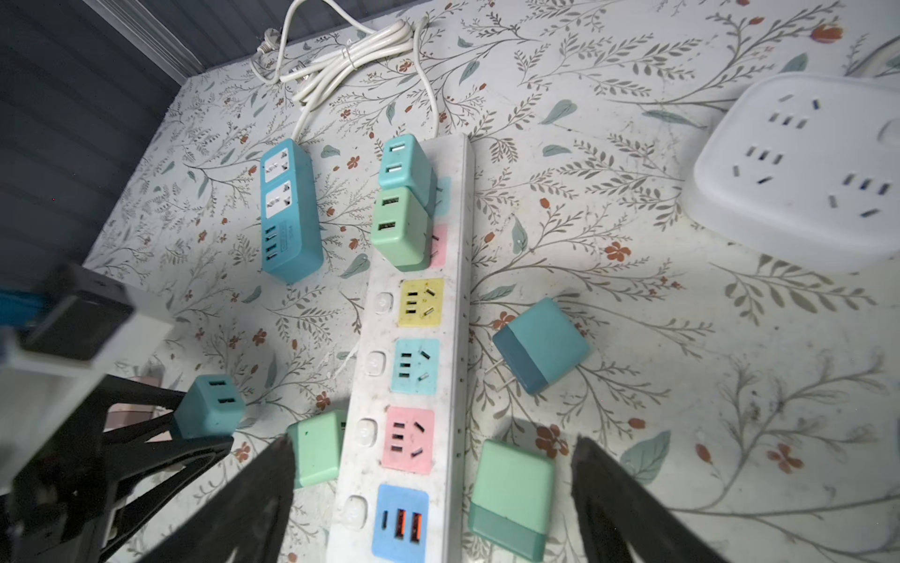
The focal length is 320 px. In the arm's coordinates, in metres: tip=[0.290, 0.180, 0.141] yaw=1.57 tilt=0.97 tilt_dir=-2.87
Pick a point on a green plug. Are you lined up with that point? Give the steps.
Green plug: pixel (511, 491)
Where the gripper would land, going straight down: (497, 446)
Gap right in the image ~ 0.006 m
Gap up in the image ~ -0.021 m
Image right, in the arm's axes = (cos(yaw), sin(yaw)) = (cos(1.57), sin(1.57)) = (0.001, 1.000)
Image up, in the arm's axes = (-sin(yaw), cos(yaw)) = (-1.000, 0.001)
Move = gap right * image right + gap up * image up = 0.006 * (0.001, 1.000) + (-0.021) * (-1.000, 0.001) = (0.021, 0.006) m
Goal = tip + move = (0.290, 0.180) + (0.021, 0.006) = (0.311, 0.186) m
Length of the move = sqrt(0.021**2 + 0.006**2) = 0.022 m
Lined up (within 0.02 m)? 0.022 >= 0.02, so no
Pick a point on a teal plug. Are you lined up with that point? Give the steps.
Teal plug: pixel (540, 344)
Where the gripper would land, going straight down: (497, 446)
Gap right in the image ~ 0.032 m
Gap up in the image ~ 0.052 m
Image right, in the arm's axes = (cos(yaw), sin(yaw)) = (cos(1.57), sin(1.57)) = (0.001, 1.000)
Image up, in the arm's axes = (-sin(yaw), cos(yaw)) = (-1.000, 0.001)
Move = gap right * image right + gap up * image up = 0.032 * (0.001, 1.000) + 0.052 * (-1.000, 0.001) = (-0.052, 0.032) m
Goal = tip + move = (0.290, 0.180) + (-0.052, 0.032) = (0.238, 0.212) m
Length of the move = sqrt((-0.052)**2 + 0.032**2) = 0.061 m
Lined up (within 0.02 m)? 0.061 >= 0.02, so no
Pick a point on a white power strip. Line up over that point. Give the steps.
White power strip: pixel (375, 331)
Where the gripper would land, going straight down: (497, 446)
Gap right in the image ~ -0.083 m
Gap up in the image ~ 0.071 m
Image right, in the arm's axes = (cos(yaw), sin(yaw)) = (cos(1.57), sin(1.57)) = (0.001, 1.000)
Image up, in the arm's axes = (-sin(yaw), cos(yaw)) = (-1.000, 0.001)
Move = gap right * image right + gap up * image up = -0.083 * (0.001, 1.000) + 0.071 * (-1.000, 0.001) = (-0.071, -0.083) m
Goal = tip + move = (0.290, 0.180) + (-0.071, -0.083) = (0.219, 0.097) m
Length of the move = sqrt((-0.071)**2 + (-0.083)**2) = 0.109 m
Already lined up (within 0.02 m)? 0.109 >= 0.02, so no
